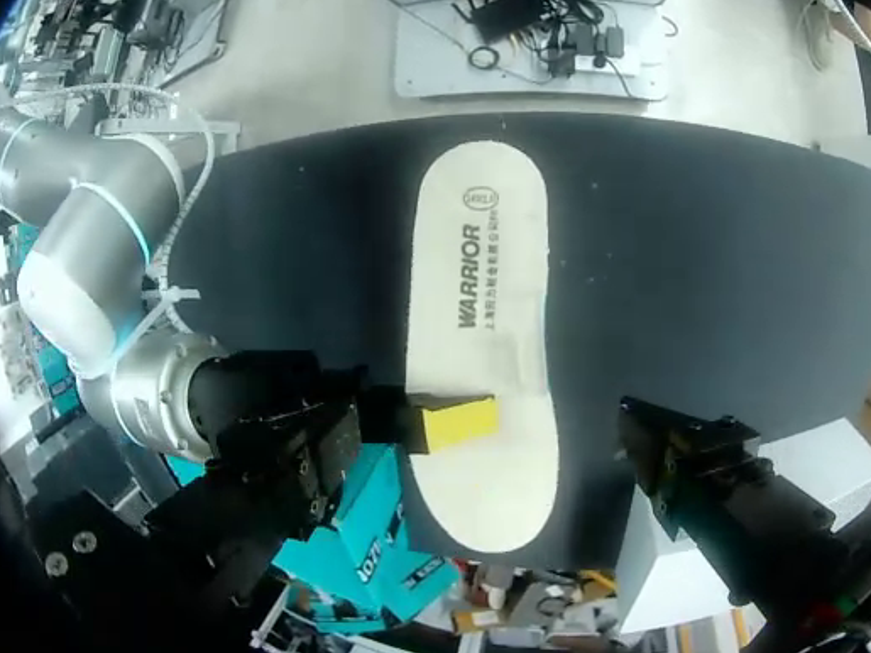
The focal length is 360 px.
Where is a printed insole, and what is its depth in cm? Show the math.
Position in the image: (489, 488)
Edge pixels: (408, 351), (543, 345)
Size in the image = √((543 - 408)² + (351 - 345)²) = 135 px
True size ≈ 6.8 cm
Distance from the camera = focal length × true size / size in the image = 360 × 6.8 / 135 = 18.1 cm
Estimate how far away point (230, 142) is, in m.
1.105
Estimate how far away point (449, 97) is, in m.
0.967
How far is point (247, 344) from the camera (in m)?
0.434
